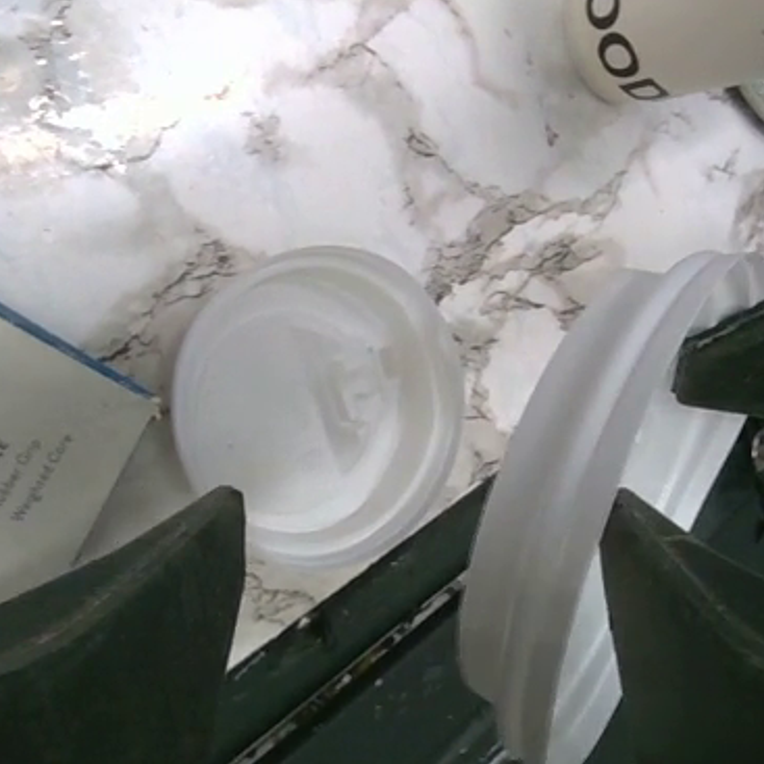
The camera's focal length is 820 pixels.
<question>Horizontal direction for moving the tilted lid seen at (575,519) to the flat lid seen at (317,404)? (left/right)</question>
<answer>Left</answer>
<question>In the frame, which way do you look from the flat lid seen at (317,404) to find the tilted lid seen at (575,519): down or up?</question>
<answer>Down</answer>
